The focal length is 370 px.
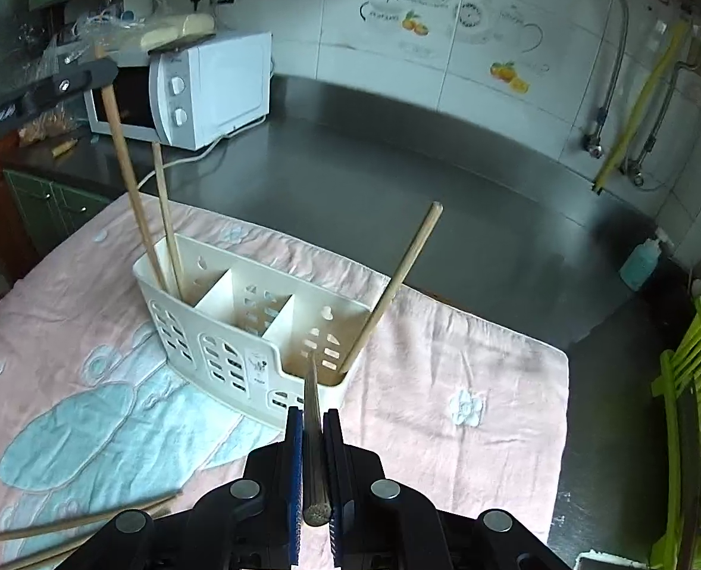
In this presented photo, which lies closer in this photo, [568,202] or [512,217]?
[512,217]

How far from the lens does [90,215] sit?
715 millimetres

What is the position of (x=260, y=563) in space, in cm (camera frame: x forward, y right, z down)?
(5.6, -1.7, 5.5)

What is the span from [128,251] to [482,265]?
56.5cm

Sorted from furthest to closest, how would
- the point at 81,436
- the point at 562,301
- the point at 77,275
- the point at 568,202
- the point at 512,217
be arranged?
the point at 568,202 > the point at 512,217 > the point at 562,301 > the point at 77,275 > the point at 81,436

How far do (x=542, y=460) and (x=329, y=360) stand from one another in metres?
0.285

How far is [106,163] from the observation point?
699mm

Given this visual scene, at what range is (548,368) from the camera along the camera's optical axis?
1.440ft

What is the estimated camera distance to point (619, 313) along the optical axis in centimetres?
60.4

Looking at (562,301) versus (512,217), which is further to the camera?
(512,217)

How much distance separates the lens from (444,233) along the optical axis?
64.5 centimetres

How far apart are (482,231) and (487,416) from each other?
1.317 ft

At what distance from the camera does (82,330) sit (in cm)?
36.4

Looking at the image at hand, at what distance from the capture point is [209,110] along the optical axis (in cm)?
69.5

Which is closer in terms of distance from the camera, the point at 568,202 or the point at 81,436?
the point at 81,436

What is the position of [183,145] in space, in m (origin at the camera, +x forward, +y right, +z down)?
(0.713, -0.358, -0.322)

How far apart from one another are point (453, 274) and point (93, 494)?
1.839ft

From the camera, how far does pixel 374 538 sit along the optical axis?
6.2 centimetres

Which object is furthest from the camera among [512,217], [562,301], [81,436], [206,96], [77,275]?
[512,217]

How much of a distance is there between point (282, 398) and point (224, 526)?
0.238m

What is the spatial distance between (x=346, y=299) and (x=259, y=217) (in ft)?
1.191

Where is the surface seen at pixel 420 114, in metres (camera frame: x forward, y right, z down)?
(0.841, 0.183, -0.428)

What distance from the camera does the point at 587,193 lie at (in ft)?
2.544
